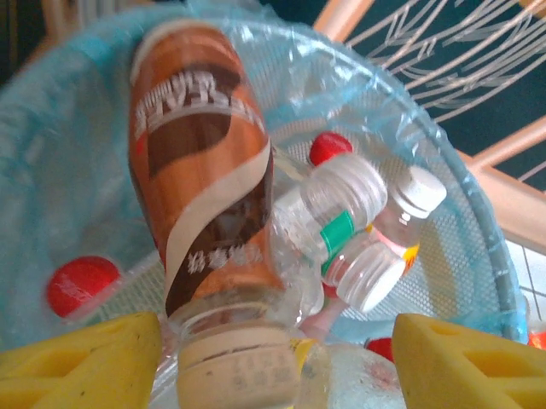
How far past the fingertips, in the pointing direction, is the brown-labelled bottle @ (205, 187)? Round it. 3 cm.
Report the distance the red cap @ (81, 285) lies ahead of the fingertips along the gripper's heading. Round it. 5 cm.
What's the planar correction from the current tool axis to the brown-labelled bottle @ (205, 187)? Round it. 2 cm left and 3 cm up.
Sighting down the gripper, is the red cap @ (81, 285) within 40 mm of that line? No.
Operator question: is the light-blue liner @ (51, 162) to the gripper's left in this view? Yes.
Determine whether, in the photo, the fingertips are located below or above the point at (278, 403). Above.
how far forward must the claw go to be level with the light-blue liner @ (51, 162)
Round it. 6 cm.
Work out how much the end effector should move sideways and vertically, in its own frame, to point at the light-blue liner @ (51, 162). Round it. 9 cm left and 3 cm up.
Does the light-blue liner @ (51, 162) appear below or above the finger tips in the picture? Above.
